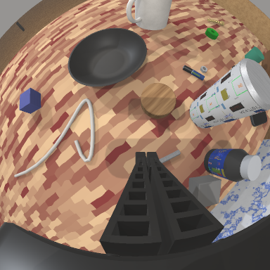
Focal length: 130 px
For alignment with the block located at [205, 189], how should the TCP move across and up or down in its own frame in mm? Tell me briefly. Go 88 millimeters right and 56 millimeters down.
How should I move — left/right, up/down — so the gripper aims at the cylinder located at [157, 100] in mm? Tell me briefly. 23 millimeters right and 58 millimeters up in the tool frame.
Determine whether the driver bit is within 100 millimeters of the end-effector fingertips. Yes
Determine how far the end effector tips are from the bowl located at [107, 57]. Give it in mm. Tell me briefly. The bowl is 205 millimeters away.
